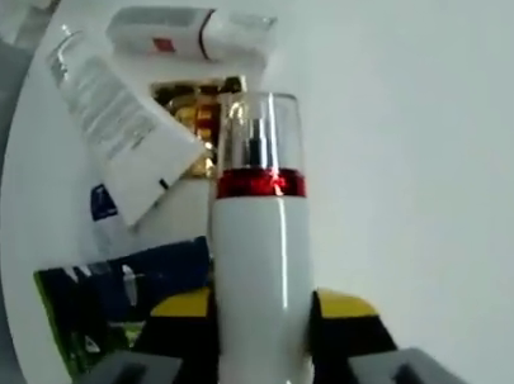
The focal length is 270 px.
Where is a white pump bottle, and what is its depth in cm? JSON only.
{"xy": [262, 251], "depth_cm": 9.2}
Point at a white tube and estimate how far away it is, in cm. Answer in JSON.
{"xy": [113, 131], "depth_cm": 13.0}
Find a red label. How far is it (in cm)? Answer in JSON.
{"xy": [163, 44], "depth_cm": 15.2}
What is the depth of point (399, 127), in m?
0.15
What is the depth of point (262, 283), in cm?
8.9
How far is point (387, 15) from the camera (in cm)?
17.3
